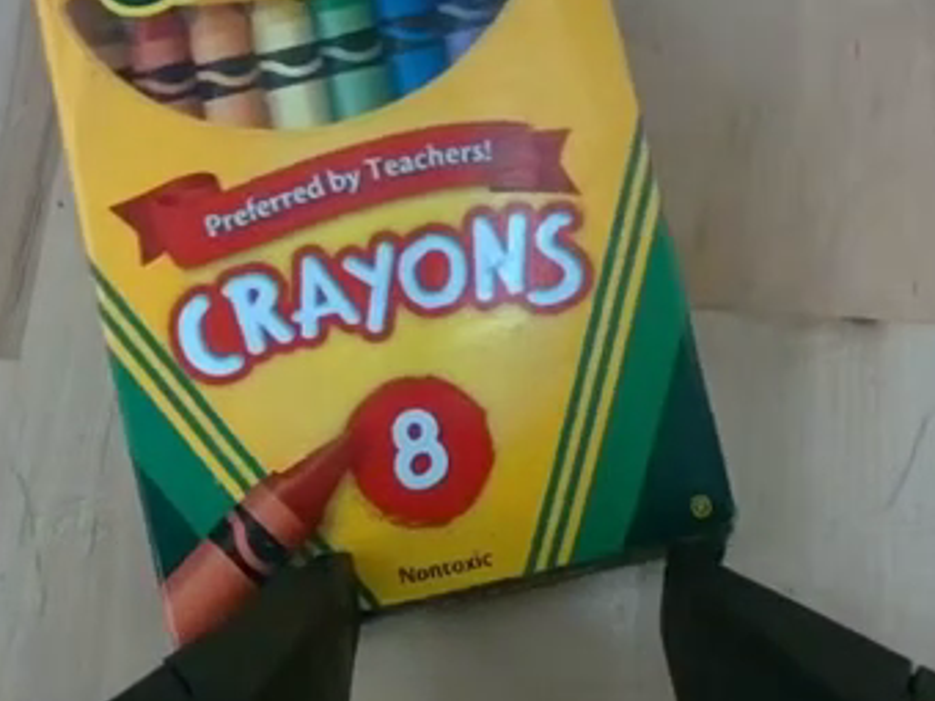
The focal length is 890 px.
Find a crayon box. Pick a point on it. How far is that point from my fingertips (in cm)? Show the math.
Where the fingertips would meet: at (516, 586), depth ~ 11.0 cm
Crayon box: at (380, 243), depth ~ 10.3 cm
Forward = object depth - fingertip depth = 10.3 - 11.0 = -0.7 cm
Right of the fingertips ~ -1.6 cm
Down from the fingertips ~ -4.1 cm
Distance = sqrt(forward**2 + right**2 + down**2) = sqrt((-0.7)**2 + (-1.6)**2 + (-4.1)**2) = 4.5 cm
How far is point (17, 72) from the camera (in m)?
0.128
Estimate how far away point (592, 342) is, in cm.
10.3
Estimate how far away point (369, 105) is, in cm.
10.5
